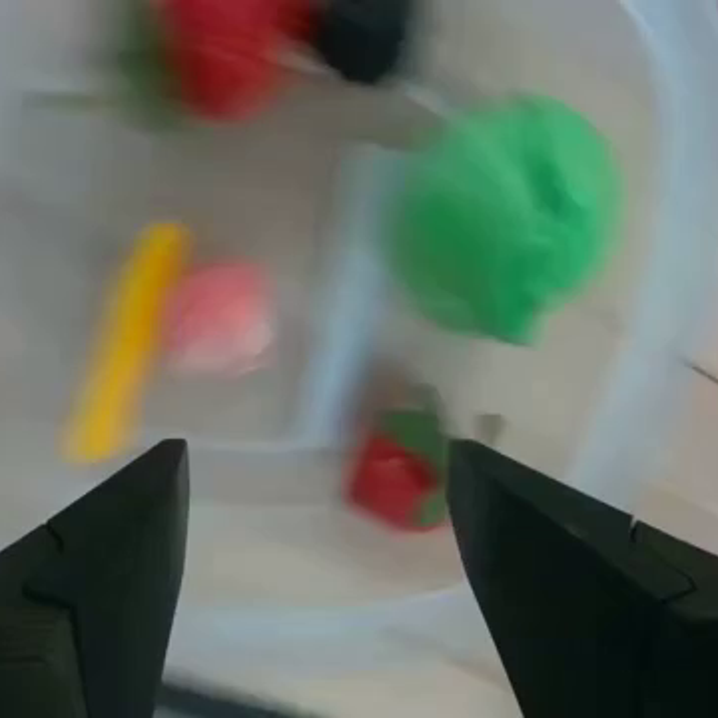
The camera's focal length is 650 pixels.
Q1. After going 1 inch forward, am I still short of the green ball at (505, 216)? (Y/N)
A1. Y

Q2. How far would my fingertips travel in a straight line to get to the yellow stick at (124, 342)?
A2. 3.5 inches

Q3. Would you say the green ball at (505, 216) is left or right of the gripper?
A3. Right

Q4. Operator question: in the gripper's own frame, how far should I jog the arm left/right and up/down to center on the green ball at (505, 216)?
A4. Right: 1.6 inches / up: 1.3 inches

